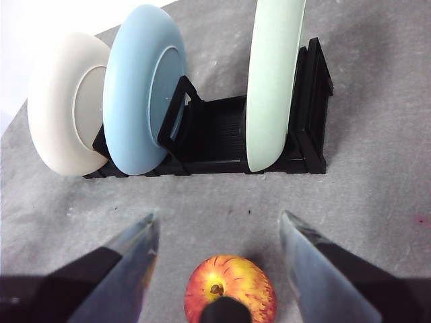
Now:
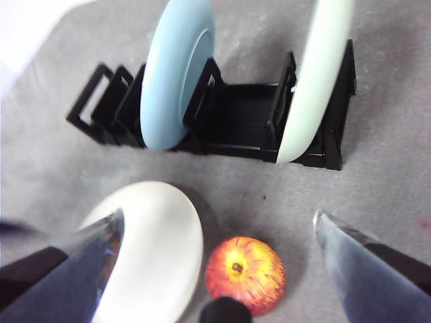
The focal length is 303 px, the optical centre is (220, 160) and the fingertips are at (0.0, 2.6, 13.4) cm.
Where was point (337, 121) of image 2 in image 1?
[309, 120]
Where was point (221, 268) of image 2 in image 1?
[200, 292]
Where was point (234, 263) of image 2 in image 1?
[212, 285]
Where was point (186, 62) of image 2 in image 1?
[149, 78]
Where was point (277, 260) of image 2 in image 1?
[261, 276]
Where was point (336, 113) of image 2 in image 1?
[307, 111]
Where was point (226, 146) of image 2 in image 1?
[207, 162]
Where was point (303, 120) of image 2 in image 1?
[262, 117]
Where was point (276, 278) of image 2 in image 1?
[260, 297]
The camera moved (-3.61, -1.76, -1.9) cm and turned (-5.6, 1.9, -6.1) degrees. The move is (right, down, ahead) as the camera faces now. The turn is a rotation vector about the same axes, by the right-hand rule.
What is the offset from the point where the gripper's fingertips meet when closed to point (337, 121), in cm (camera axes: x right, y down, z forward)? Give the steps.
In image 1: (309, 120)
Lens distortion: small
With the camera's turn undone = (309, 120) rotated by (5.6, -1.9, 6.1) degrees = (305, 99)
Parallax in x = 305 - 337 = -32 px
Pixels from centre = 305 - 220 = 85 px
Depth = (focal length * move right - pixels from centre * move ahead) / parallax = (303 * (-3.61) - 85 * (-1.9)) / (-32) = (-1093.83 - (-161.5)) / (-32) = -932.33 / (-32) = 29.1 cm
Right of the camera = (x - centre x) * depth / focal length = (337 - 220) * 29.1 / 303 = 11.2 cm
Down from the camera = (y - centre y) * depth / focal length = (121 - 160) * 29.1 / 303 = -3.7 cm
Offset = (right, down, depth) - fingertips = (11.2, -3.7, 29.1) - (0.0, 2.6, 13.4) = (11.2, -6.3, 15.7) cm
Between the fingers? no
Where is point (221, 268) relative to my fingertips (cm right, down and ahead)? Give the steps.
In image 1: (200, 292)
Lens distortion: small
With the camera's turn undone = (200, 292) rotated by (5.6, -1.9, 6.1) degrees = (179, 255)
Parallax in x = 179 - 221 = -42 px
Pixels from centre = 179 - 220 = -41 px
Depth = (focal length * move right - pixels from centre * move ahead) / parallax = (303 * (-3.61) - (-41) * (-1.9)) / (-42) = (-1093.83 - 77.9) / (-42) = -1171.73 / (-42) = 27.9 cm
Right of the camera = (x - centre x) * depth / focal length = (221 - 220) * 27.9 / 303 = 0.1 cm
Down from the camera = (y - centre y) * depth / focal length = (268 - 160) * 27.9 / 303 = 9.9 cm
Offset = (right, down, depth) - fingertips = (0.1, 9.9, 27.9) - (0.0, 2.6, 13.4) = (0.1, 7.3, 14.5) cm
Between the fingers? no
